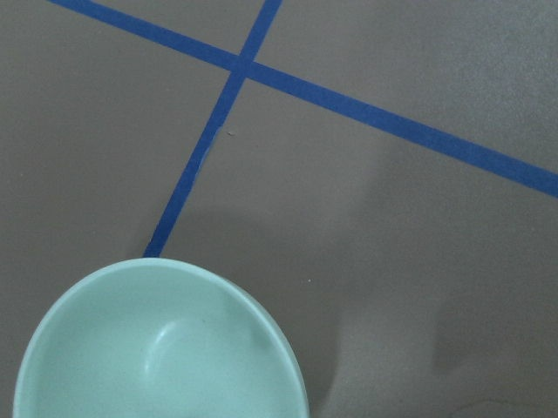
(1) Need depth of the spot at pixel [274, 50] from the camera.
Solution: 227 mm.
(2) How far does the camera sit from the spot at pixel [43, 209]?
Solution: 259 mm.
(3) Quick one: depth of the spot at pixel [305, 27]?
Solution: 223 mm.
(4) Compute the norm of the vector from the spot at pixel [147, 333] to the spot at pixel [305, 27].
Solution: 184 mm.
